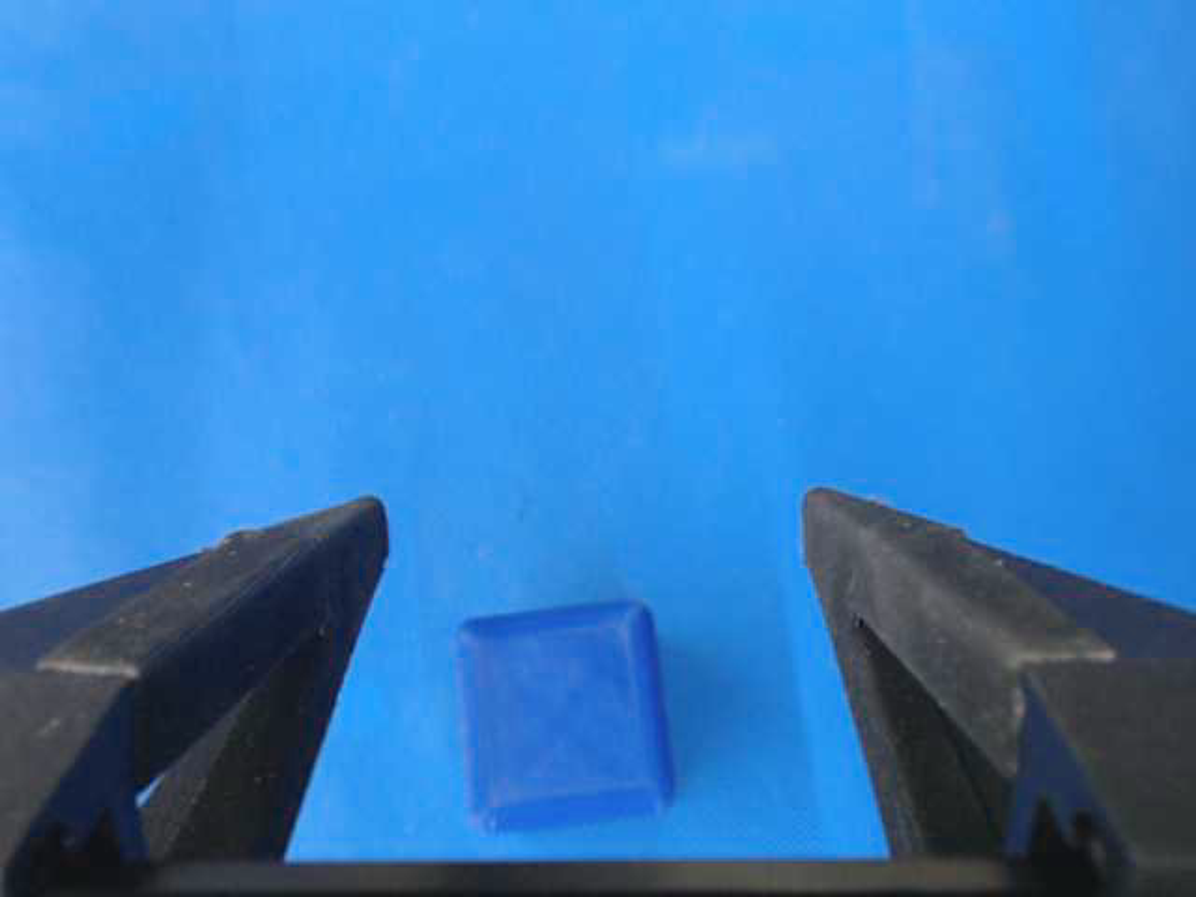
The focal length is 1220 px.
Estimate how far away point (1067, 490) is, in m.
0.267
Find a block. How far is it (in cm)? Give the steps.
Position in the image: (563, 712)
Endpoints: (555, 606), (573, 824)
Span in pixels = √((573 - 555)² + (824 - 606)²) = 219 px
Actual span ≈ 4.0 cm
Distance from the camera = focal length · actual span / span in pixels = 1220 · 4.0 / 219 = 22.3 cm
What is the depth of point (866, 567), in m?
0.128
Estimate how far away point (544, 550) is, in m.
0.269
